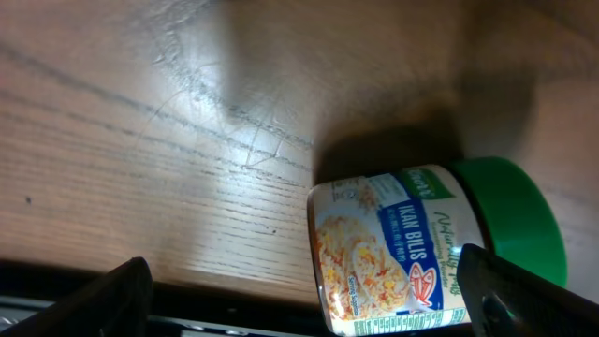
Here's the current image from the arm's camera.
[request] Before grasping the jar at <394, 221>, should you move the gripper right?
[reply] Yes
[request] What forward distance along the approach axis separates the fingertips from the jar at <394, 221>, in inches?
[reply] 0.8 inches forward.
